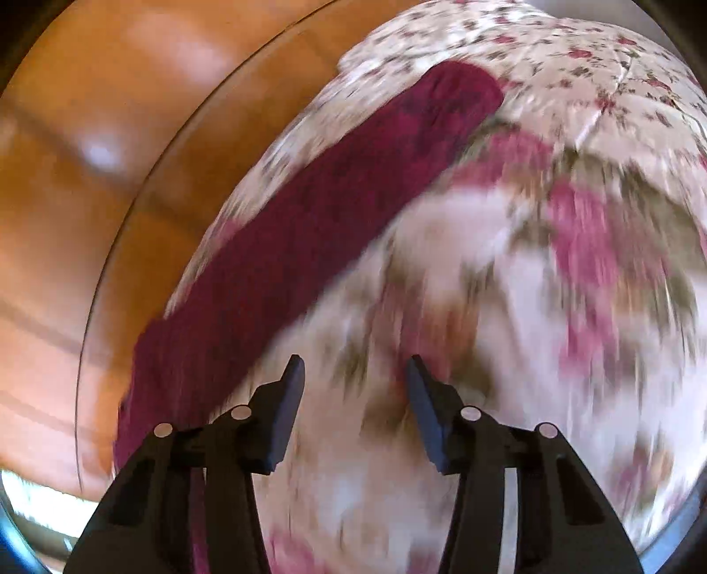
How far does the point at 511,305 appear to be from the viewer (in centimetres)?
10.9

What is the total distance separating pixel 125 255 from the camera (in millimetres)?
365

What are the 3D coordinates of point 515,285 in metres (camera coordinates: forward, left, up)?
(0.111, -0.077, 0.007)

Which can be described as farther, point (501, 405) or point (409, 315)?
point (409, 315)

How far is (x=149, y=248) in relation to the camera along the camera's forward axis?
0.394 metres

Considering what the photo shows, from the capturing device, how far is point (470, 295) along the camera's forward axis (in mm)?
123

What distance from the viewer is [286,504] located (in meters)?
0.131

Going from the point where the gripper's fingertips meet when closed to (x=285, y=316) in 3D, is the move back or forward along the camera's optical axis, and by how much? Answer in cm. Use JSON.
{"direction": "forward", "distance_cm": 6.4}

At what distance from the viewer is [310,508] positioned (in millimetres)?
122

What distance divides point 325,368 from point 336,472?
60 mm

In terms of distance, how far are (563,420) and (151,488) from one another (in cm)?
14.2

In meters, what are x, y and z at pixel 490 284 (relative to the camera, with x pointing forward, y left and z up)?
(0.119, -0.067, 0.008)

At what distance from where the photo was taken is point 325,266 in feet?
0.616

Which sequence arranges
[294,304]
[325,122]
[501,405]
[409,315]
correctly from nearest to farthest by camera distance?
[501,405]
[409,315]
[294,304]
[325,122]

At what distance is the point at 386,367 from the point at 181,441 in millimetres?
99

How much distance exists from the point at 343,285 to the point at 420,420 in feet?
0.330

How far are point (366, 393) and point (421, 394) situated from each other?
1.81 inches

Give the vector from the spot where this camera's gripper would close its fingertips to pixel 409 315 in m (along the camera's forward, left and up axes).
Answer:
(0.009, -0.030, 0.028)

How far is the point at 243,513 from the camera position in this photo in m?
0.044

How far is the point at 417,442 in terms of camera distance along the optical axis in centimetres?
11.0

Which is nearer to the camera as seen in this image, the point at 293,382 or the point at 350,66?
the point at 293,382

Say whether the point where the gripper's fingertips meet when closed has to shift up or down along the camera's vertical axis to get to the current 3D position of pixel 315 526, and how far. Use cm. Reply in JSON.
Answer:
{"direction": "down", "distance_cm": 9.3}

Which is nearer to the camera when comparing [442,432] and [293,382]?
[442,432]

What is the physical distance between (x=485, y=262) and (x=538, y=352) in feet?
0.169

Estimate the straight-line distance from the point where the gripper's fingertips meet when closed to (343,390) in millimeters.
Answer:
19

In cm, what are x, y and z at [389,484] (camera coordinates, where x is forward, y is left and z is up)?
(10.7, -1.9, -8.7)

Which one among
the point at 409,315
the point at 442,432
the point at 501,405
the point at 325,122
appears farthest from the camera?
the point at 325,122
